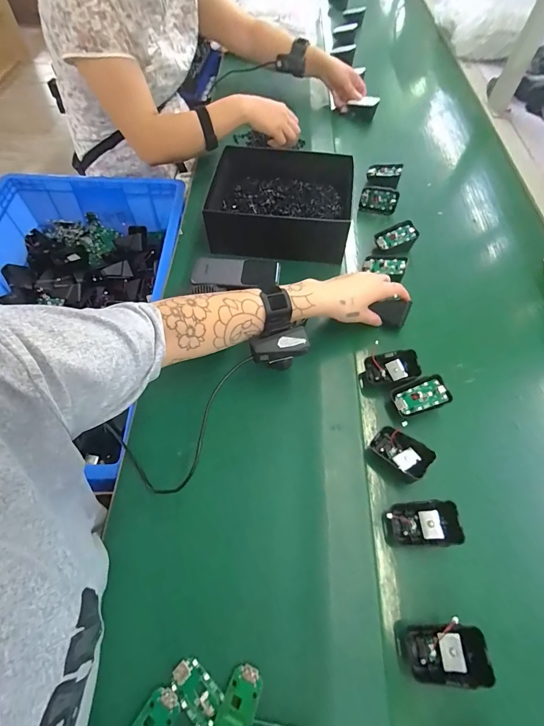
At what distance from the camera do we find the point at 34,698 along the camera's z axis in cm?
18.8

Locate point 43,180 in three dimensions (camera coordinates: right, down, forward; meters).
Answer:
(-0.499, -0.400, 0.766)

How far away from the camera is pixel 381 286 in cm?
48.2

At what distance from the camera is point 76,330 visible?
0.857 feet

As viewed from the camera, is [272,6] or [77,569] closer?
[77,569]

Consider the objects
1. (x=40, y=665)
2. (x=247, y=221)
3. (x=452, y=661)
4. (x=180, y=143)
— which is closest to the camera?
(x=40, y=665)

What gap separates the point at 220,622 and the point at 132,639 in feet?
0.276

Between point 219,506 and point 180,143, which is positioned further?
point 180,143

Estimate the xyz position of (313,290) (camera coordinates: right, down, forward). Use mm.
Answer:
(53, -92, 444)

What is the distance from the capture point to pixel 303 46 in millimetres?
823

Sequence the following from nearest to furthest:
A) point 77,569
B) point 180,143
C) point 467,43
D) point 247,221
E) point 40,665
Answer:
point 40,665 → point 77,569 → point 247,221 → point 180,143 → point 467,43

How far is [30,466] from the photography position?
0.779 ft

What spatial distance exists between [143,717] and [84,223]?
0.904 m

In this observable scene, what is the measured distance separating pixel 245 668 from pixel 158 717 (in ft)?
0.271

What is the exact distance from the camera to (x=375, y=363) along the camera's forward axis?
0.490m

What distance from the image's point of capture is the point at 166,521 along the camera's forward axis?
0.398m

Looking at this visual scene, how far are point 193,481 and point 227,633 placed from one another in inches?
6.07

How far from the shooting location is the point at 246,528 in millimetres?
401

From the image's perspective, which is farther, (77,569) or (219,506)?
(219,506)

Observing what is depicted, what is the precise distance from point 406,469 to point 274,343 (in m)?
0.215

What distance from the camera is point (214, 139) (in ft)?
2.299

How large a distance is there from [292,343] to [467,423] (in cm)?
27.7

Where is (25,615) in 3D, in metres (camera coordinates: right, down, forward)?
(-0.133, 0.136, 0.189)
